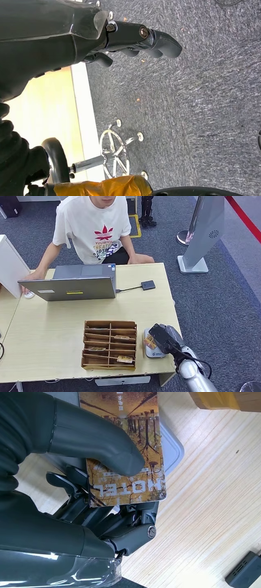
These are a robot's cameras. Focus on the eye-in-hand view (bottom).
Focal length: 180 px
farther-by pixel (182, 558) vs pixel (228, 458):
4.3 cm
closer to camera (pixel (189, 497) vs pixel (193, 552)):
pixel (189, 497)
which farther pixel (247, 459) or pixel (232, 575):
pixel (232, 575)
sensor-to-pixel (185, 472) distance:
20.0 cm
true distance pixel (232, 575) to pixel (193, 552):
9.6 cm
